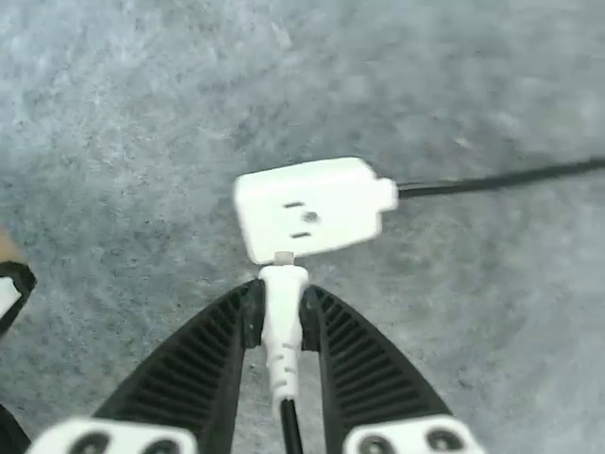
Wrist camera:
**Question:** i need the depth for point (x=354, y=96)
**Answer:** I'd say 0.154 metres.

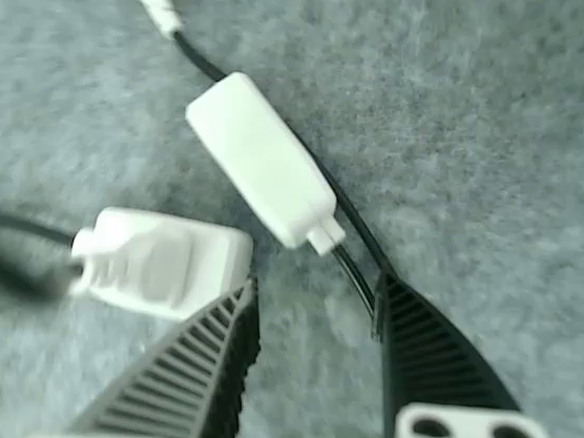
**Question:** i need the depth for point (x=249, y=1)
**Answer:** I'd say 0.171 metres.

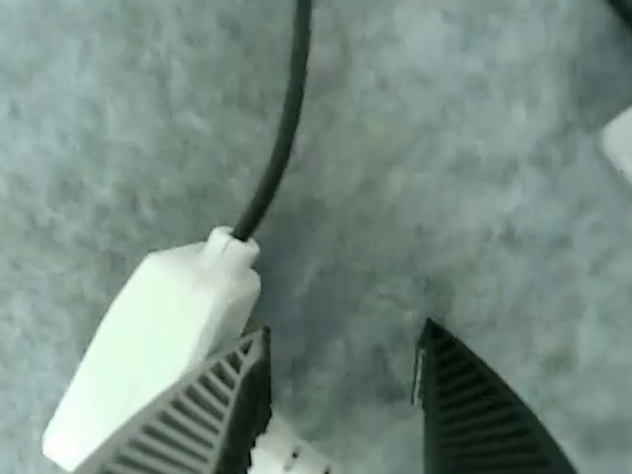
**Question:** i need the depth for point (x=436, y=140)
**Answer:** I'd say 0.121 metres.

